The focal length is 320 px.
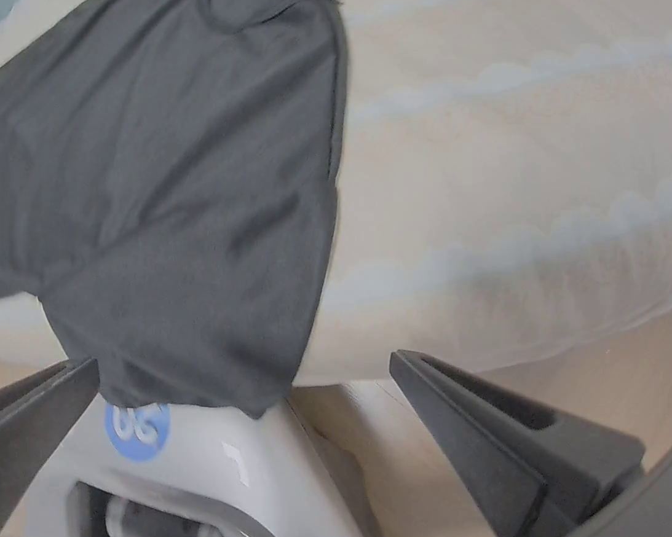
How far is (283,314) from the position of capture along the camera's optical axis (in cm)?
13.1

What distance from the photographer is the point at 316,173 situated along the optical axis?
0.431 feet

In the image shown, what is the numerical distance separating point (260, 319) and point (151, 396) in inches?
3.70

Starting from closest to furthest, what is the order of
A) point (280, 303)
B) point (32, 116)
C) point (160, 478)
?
1. point (280, 303)
2. point (32, 116)
3. point (160, 478)

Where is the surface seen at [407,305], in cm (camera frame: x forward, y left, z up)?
(13.4, -2.9, -1.5)

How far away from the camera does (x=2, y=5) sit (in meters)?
0.722

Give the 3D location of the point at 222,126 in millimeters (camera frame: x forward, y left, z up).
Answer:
(146, 57, 73)

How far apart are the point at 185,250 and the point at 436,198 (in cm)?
11.0

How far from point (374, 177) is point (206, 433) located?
0.290 m

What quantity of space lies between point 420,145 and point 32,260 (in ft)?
0.794

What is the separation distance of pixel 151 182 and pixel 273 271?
8.6 cm

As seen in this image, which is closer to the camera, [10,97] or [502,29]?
[502,29]

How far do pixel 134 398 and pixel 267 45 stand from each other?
0.230 metres

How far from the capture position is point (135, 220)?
13.9cm

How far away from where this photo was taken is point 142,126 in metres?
0.158

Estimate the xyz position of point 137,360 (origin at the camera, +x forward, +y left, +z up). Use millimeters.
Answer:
(145, 99, -53)

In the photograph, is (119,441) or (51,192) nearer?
(51,192)

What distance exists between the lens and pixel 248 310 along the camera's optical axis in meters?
0.130

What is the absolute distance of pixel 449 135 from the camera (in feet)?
0.441

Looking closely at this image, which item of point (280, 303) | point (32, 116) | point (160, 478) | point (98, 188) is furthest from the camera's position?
point (160, 478)

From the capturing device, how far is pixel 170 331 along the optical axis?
13.5cm

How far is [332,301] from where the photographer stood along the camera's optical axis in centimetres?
13.6

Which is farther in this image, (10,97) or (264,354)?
(10,97)
